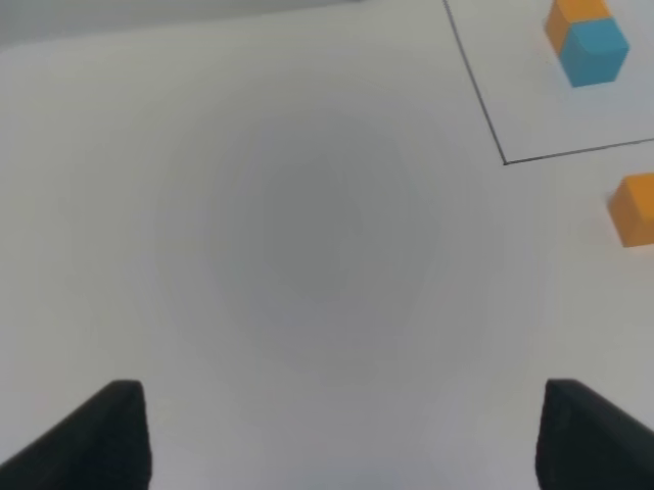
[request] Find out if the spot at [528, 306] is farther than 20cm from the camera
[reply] Yes
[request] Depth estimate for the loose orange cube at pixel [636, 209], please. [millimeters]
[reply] 446mm
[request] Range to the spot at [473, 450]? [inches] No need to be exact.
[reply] 16in
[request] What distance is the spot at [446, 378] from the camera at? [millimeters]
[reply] 419mm
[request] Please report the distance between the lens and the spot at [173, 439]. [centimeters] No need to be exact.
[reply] 41cm
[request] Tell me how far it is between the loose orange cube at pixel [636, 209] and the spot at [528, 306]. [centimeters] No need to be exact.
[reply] 10cm
